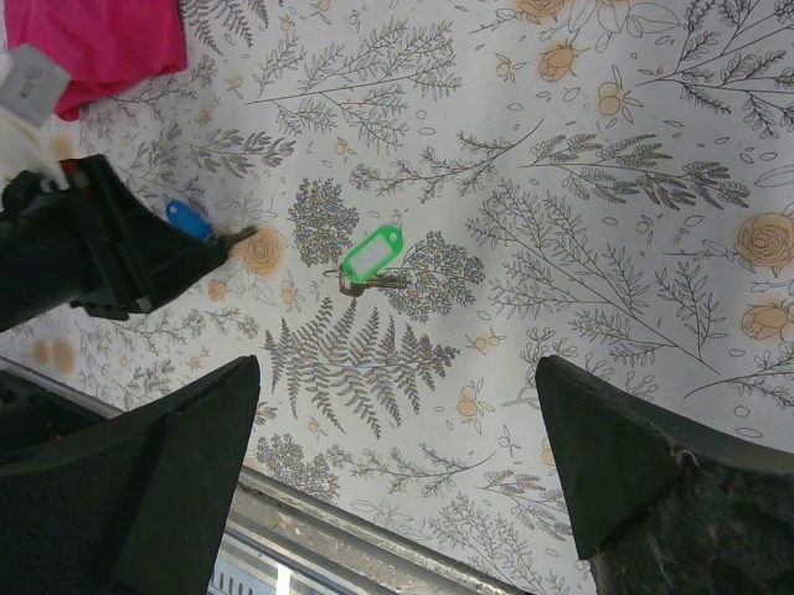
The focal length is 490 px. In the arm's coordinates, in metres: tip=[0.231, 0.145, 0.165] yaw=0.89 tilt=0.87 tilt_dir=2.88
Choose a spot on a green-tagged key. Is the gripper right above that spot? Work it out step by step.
Green-tagged key: pixel (367, 259)
Going straight down, the gripper lands at: (520, 310)
Offset right in the picture ≈ -0.104 m
Offset up in the picture ≈ 0.029 m
Picture right, in the arm's axes = (cos(yaw), sin(yaw)) = (cos(0.89), sin(0.89)) = (0.629, 0.777)
Picture up, in the arm's axes = (-sin(yaw), cos(yaw)) = (-0.777, 0.629)
Move = offset right × picture right + offset up × picture up = -0.104 × (0.629, 0.777) + 0.029 × (-0.777, 0.629) = (-0.088, -0.063) m
Goal = tip + move = (0.231, 0.145) + (-0.088, -0.063) = (0.143, 0.082) m
Length of the move = √((-0.088)² + (-0.063)²) = 0.108 m
Lined up (within 0.02 m)? 0.108 ≥ 0.02, so no
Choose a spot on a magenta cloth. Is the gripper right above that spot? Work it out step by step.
Magenta cloth: pixel (114, 44)
Going straight down, the gripper lands at: (520, 310)
Offset right in the picture ≈ -0.317 m
Offset up in the picture ≈ 0.202 m
Picture right, in the arm's axes = (cos(yaw), sin(yaw)) = (cos(0.89), sin(0.89)) = (0.629, 0.777)
Picture up, in the arm's axes = (-sin(yaw), cos(yaw)) = (-0.777, 0.629)
Move = offset right × picture right + offset up × picture up = -0.317 × (0.629, 0.777) + 0.202 × (-0.777, 0.629) = (-0.356, -0.119) m
Goal = tip + move = (0.231, 0.145) + (-0.356, -0.119) = (-0.125, 0.026) m
Length of the move = √((-0.356)² + (-0.119)²) = 0.375 m
Lined up (within 0.02 m)? 0.375 ≥ 0.02, so no
